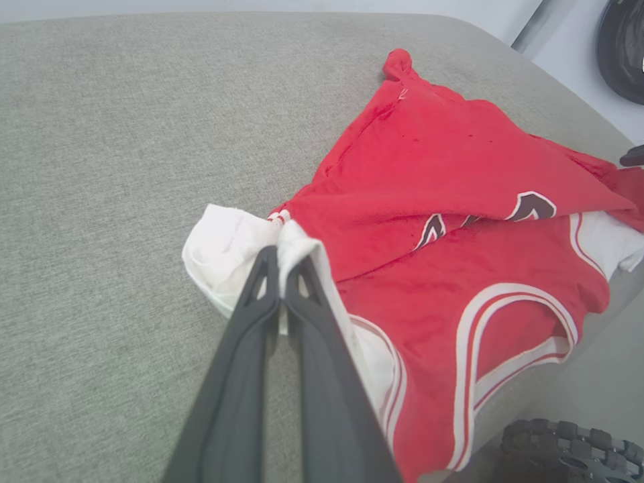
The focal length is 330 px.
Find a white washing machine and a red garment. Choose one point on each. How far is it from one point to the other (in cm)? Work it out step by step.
White washing machine: pixel (634, 52), depth: about 78.3 cm
Red garment: pixel (431, 170), depth: about 26.9 cm
Difference in the image plane: about 85.7 cm
Depth difference = 78.3 - 26.9 = 51.4 cm
Distance = sqrt(difference in the image plane^2 + depth difference^2) = sqrt(85.7^2 + 51.4^2) = 99.9 cm
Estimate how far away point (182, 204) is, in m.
0.214
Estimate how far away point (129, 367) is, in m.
0.162
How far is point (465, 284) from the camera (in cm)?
22.7
